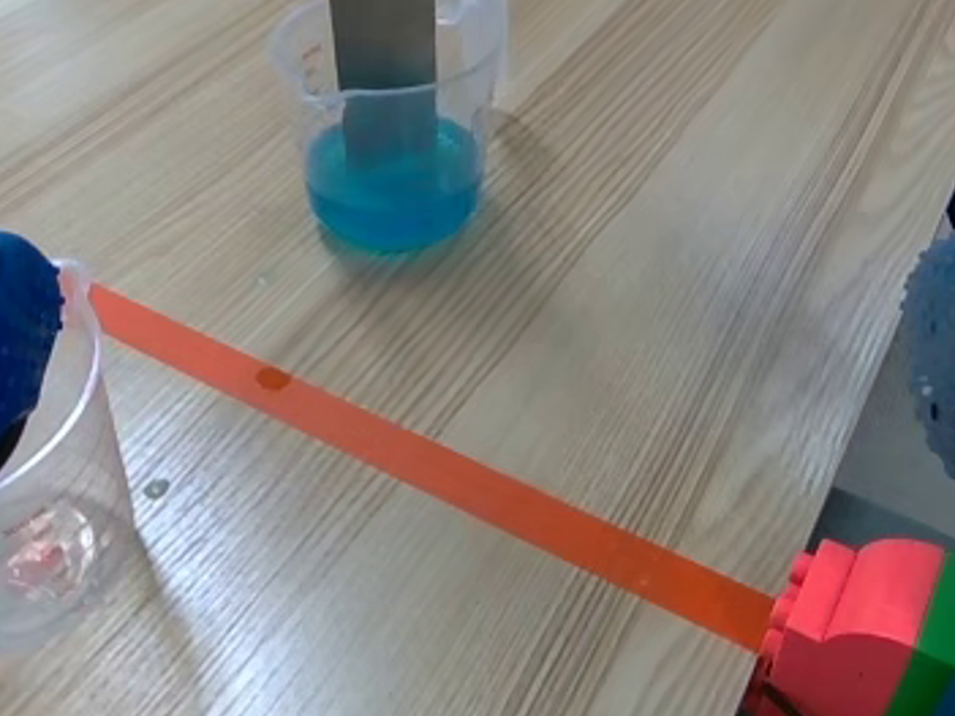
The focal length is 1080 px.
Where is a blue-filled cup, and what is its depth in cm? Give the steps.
Position in the image: (393, 159)
Edge pixels: (298, 142), (493, 92)
Apparent span = √((493 − 298)² + (142 − 92)²) = 201 px
Actual span ≈ 8.1 cm
Distance = focal length × actual span / apparent span = 1080 × 8.1 / 201 = 43.5 cm
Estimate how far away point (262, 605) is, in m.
0.32
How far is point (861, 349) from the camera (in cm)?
39.3
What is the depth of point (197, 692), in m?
0.30
